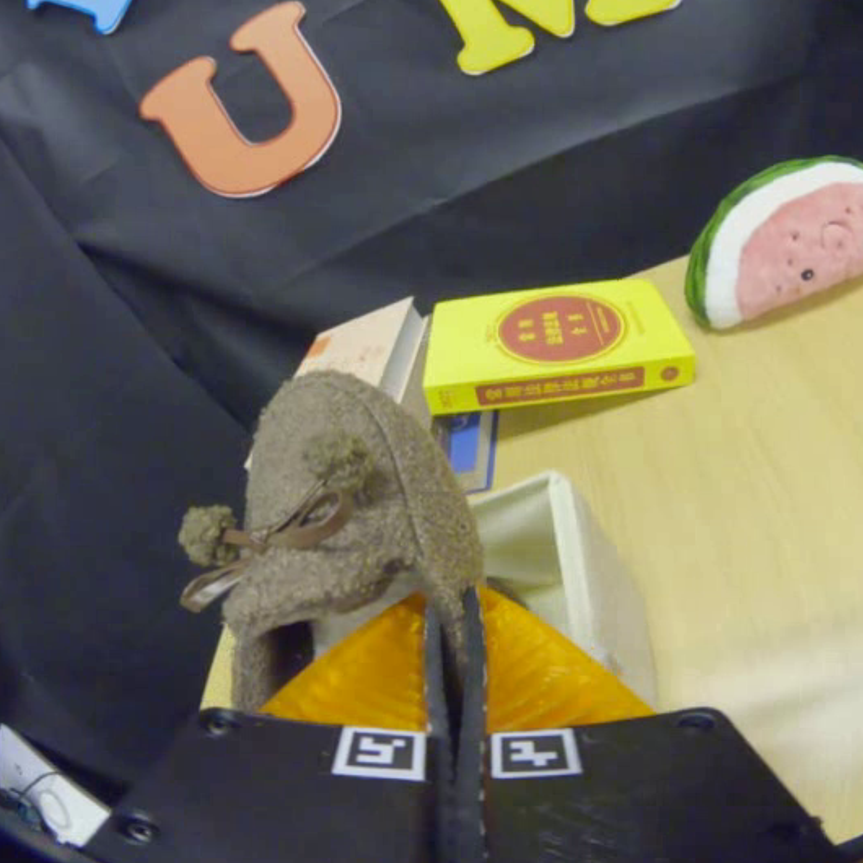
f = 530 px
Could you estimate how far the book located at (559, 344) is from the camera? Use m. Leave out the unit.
0.52
